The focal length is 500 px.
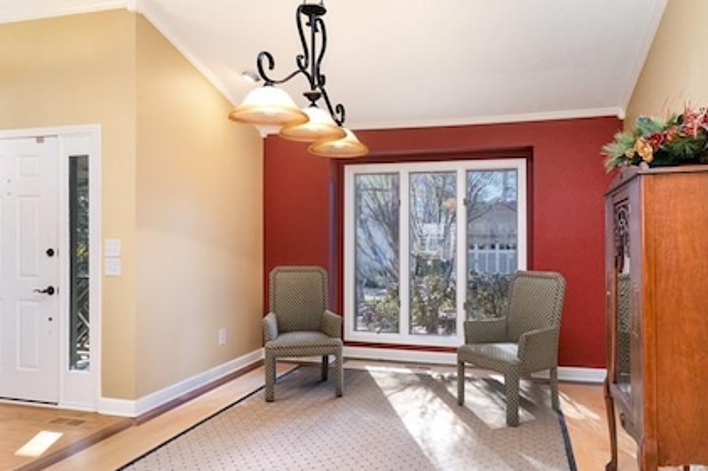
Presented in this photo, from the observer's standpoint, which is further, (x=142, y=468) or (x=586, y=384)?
(x=586, y=384)

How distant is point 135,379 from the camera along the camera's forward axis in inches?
145

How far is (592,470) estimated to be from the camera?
2.68 metres

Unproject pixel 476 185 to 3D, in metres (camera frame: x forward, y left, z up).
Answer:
(5.22, -1.29, 0.51)

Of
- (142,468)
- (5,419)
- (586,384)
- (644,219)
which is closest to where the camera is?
(644,219)

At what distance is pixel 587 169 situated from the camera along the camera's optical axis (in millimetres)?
4604

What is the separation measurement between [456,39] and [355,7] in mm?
778

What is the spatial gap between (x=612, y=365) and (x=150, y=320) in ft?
10.4

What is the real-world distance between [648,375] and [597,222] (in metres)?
3.11

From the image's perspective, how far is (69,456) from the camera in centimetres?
297

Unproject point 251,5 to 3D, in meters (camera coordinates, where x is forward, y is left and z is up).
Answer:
(3.68, 0.71, 1.60)

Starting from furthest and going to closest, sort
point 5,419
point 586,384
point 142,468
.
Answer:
point 586,384 → point 5,419 → point 142,468

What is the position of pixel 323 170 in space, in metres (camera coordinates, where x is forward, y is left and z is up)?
(5.44, 0.31, 0.68)

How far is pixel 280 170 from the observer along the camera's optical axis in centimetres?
558

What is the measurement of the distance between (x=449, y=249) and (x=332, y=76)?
6.89ft

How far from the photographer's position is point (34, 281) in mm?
3970

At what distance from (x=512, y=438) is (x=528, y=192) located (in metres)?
2.63

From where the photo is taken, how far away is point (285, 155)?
5.56 m

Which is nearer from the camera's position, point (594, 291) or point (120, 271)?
point (120, 271)

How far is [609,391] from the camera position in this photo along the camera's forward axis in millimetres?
2485

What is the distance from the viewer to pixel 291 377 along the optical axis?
4662 millimetres

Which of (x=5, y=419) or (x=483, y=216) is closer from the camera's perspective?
(x=5, y=419)

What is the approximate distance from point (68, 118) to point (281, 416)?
8.93 feet
